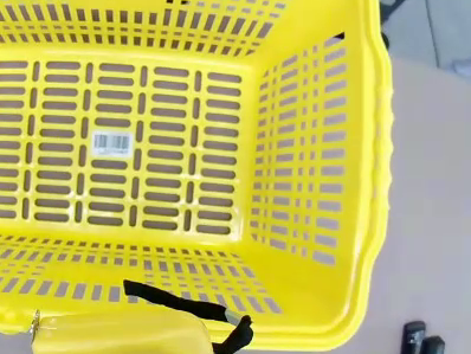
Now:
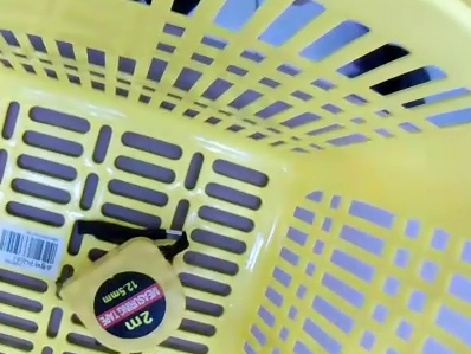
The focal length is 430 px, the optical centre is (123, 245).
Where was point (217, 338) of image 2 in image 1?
[237, 179]
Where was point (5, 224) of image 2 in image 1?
[95, 131]
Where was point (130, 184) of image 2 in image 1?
[164, 95]
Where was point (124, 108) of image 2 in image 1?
[152, 53]
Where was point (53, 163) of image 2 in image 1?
[118, 92]
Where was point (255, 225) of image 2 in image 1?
[240, 105]
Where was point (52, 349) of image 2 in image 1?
[136, 207]
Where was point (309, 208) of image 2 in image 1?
[266, 83]
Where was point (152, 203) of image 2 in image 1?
[178, 103]
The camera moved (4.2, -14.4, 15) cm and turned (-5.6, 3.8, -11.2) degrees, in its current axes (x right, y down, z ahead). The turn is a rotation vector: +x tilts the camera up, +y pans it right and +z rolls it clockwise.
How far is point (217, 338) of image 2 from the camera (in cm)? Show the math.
Match in image 1: (237, 179)
Lens distortion: small
With the camera's turn undone = (237, 179) rotated by (5.6, -3.8, 11.2) degrees = (223, 158)
Shift in y = 158 - 338 = -180 px
Pixels from centre = 158 - 245 = -87 px
Depth = (focal length · move down - pixels from centre · move ahead) / shift = (430 · (-14.4) - (-87) · 15) / (-180) = (-6192 - (-1305)) / (-180) = -4887 / (-180) = 27.1 cm
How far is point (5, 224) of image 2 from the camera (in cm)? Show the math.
Match in image 1: (95, 131)
Lens distortion: small
With the camera's turn undone = (95, 131) rotated by (5.6, -3.8, 11.2) degrees = (93, 78)
Shift in y = 78 - 224 = -146 px
Pixels from centre = 78 - 245 = -167 px
Depth = (focal length · move down - pixels from centre · move ahead) / shift = (430 · (-14.4) - (-167) · 15) / (-146) = (-6192 - (-2505)) / (-146) = -3687 / (-146) = 25.3 cm
